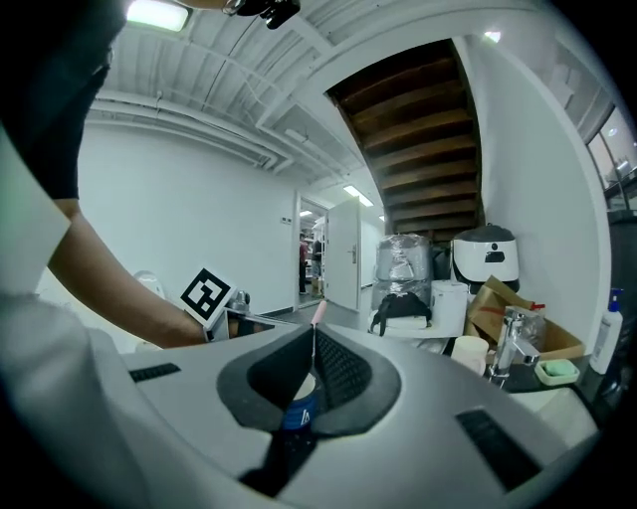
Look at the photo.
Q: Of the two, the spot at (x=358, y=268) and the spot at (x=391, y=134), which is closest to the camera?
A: The spot at (x=391, y=134).
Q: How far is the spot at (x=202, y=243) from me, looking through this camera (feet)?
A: 4.7ft.
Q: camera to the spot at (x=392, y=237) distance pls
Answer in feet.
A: 4.5ft.
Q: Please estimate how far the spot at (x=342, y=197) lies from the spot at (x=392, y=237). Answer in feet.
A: 8.6ft.
